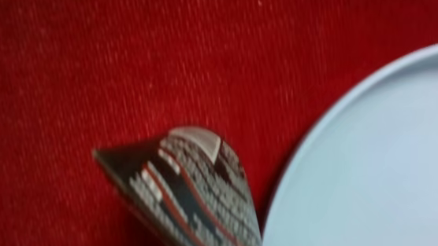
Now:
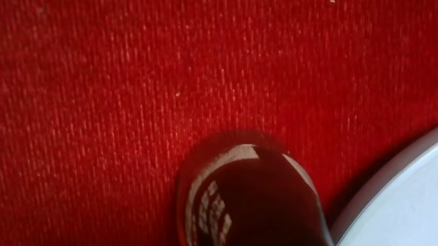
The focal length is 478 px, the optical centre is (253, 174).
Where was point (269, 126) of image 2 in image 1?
[225, 106]
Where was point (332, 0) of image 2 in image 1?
[260, 3]
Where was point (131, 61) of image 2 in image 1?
[113, 63]
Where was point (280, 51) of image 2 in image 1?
[226, 45]
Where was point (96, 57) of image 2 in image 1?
[87, 62]
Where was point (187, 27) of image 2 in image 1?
[153, 34]
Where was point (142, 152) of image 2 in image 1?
[127, 133]
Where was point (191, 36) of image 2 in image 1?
[157, 40]
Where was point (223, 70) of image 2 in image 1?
[183, 63]
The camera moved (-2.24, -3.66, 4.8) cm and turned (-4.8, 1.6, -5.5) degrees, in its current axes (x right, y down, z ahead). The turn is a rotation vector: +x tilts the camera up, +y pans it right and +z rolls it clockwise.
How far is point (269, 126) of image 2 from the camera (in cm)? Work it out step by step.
Same point in image 1: (225, 106)
Lens distortion: small
Corrected for the turn = (225, 106) rotated by (4.8, -1.6, 5.5) degrees = (220, 61)
Shift in y = 61 − 126 = -65 px
Pixels from centre = 61 − 174 = -113 px
Depth = (focal length × move down − pixels from centre × move ahead) ÷ shift = (478 × (-3.66) − (-113) × 4.8) ÷ (-65) = (-1749.48 − (-542.4)) ÷ (-65) = -1207.08 ÷ (-65) = 18.6 cm
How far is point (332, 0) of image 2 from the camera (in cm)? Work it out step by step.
Same point in image 1: (260, 3)
Lens distortion: small
Corrected for the turn = (260, 3) rotated by (4.8, -1.6, 5.5) degrees = (266, -43)
Shift in x = 266 − 332 = -66 px
Pixels from centre = 266 − 253 = 13 px
Depth = (focal length × move right − pixels from centre × move ahead) ÷ shift = (478 × (-2.24) − 13 × 4.8) ÷ (-66) = (-1070.72 − 62.4) ÷ (-66) = -1133.12 ÷ (-66) = 17.2 cm
